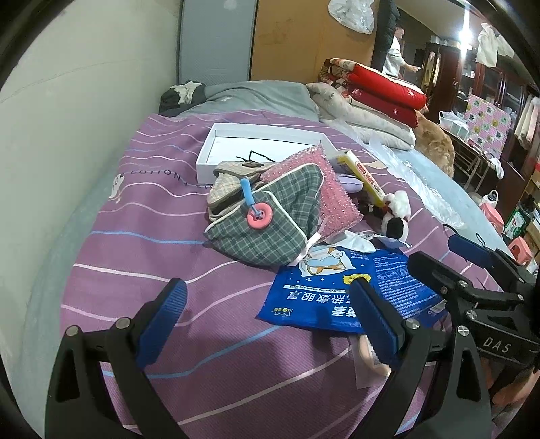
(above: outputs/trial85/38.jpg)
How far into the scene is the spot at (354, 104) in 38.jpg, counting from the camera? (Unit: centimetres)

77.6

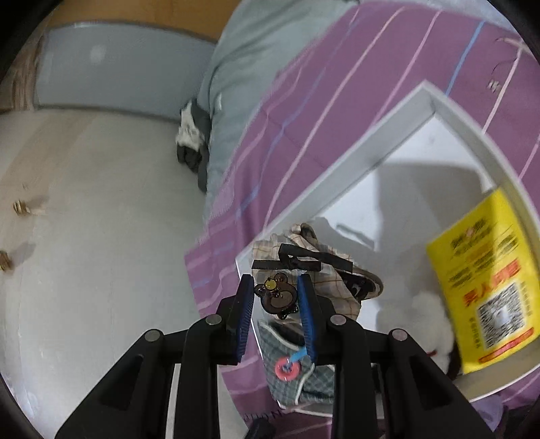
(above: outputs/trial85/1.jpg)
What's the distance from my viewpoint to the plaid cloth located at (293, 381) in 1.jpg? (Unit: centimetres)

15.2

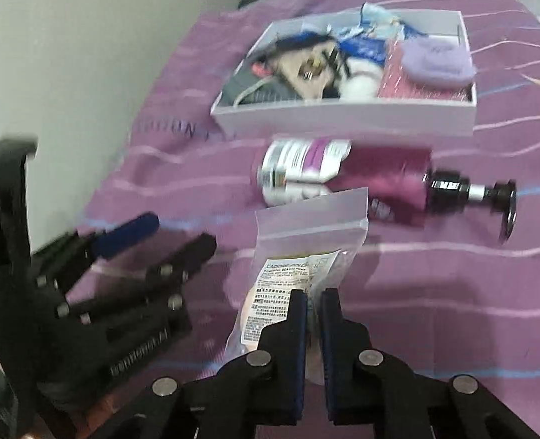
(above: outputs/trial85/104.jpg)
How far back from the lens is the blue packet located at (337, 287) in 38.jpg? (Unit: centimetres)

16.5

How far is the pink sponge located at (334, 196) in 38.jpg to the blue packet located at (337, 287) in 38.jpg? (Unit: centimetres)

9.8

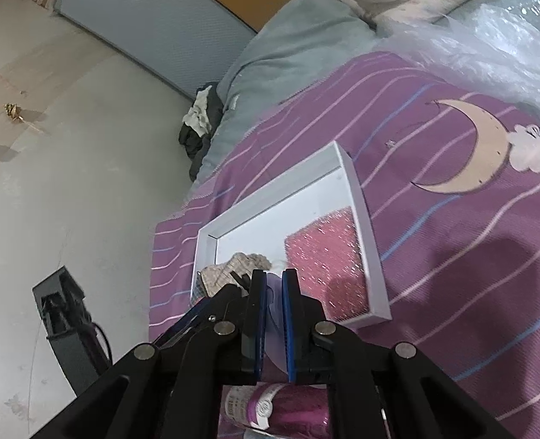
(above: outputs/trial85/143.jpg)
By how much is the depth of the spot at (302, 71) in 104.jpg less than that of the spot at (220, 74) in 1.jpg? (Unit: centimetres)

17.1

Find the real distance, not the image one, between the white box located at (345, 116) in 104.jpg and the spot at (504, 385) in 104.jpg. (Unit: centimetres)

24.5

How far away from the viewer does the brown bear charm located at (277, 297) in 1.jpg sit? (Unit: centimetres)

12.1

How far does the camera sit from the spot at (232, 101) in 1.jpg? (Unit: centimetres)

41.3

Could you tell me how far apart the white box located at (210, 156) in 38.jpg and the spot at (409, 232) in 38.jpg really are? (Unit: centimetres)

39.1

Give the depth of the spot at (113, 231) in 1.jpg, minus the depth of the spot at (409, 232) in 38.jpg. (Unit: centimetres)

16.7

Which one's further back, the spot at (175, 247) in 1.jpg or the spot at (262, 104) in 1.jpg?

spot at (175, 247) in 1.jpg

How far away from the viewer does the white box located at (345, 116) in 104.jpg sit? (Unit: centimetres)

25.8

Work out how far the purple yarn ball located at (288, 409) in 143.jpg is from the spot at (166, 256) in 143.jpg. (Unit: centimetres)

42.2

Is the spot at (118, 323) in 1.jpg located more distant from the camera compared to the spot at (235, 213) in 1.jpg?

Yep

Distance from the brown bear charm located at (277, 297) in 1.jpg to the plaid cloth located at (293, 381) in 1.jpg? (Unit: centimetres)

10.7

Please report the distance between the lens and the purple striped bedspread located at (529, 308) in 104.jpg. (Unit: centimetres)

13.1

